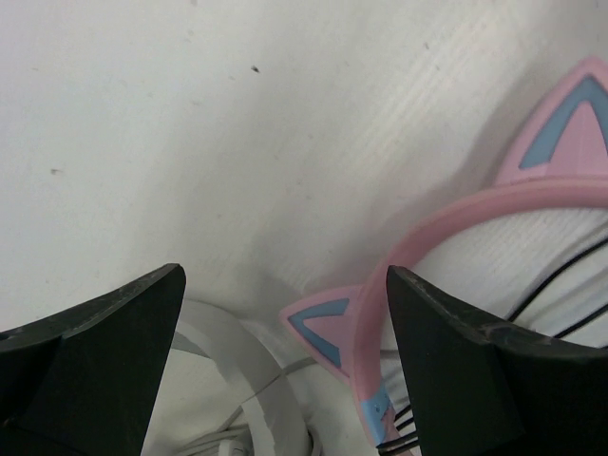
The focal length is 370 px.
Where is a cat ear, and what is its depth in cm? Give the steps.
Location: (317, 320)
Edges: (286, 327), (352, 334)
Size in pixels = sqrt((352 - 286)^2 + (334 - 327)^2) = 66 px
True size: about 3.6 cm
Depth = focal length * true size / size in pixels = 370 * 3.6 / 66 = 20.2 cm
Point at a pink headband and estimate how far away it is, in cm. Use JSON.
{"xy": [554, 166], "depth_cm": 14.1}
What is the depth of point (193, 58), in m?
0.208
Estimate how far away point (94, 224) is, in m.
0.258
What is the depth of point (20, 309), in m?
0.305
